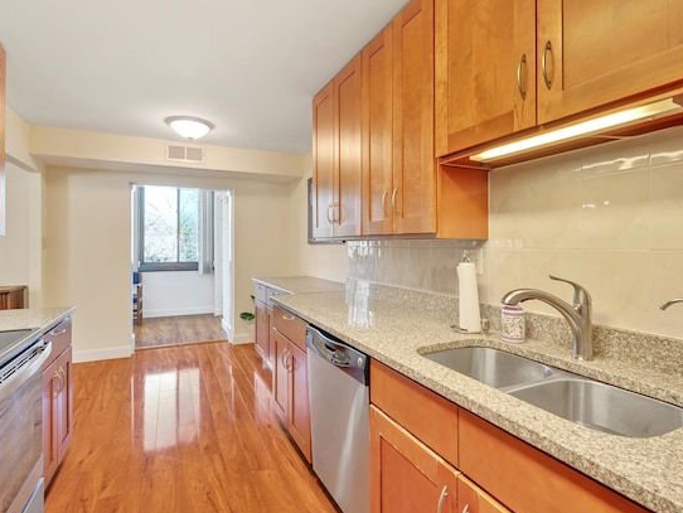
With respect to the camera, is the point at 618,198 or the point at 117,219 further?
the point at 117,219

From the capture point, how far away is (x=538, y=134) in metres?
1.14

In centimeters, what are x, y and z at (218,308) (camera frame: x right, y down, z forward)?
(-220, 92, 661)

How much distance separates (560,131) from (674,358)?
73 centimetres

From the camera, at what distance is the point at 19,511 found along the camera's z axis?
1.44 metres

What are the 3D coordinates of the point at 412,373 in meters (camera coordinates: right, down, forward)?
(0.22, 0.36, 1.13)

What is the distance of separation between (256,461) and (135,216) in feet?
17.9

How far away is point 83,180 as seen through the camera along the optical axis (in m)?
3.95

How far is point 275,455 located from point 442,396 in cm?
163

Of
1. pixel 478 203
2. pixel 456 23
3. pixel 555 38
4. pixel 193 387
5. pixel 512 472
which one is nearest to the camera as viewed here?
pixel 512 472

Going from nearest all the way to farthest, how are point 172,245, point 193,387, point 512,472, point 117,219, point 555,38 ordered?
point 512,472, point 555,38, point 193,387, point 117,219, point 172,245

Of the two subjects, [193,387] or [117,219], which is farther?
[117,219]

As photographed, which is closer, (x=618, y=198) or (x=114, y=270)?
(x=618, y=198)

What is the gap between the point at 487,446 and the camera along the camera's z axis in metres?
0.90

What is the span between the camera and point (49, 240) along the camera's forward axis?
3843 mm

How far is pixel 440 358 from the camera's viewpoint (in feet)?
4.68

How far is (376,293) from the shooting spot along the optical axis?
261cm

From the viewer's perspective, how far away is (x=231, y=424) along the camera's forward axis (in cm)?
265

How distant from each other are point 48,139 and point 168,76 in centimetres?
183

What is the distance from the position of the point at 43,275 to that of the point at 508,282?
431cm

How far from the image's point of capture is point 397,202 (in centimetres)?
176

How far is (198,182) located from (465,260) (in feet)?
12.2

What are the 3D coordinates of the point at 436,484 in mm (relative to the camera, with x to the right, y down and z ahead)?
(268, 641, 1055)
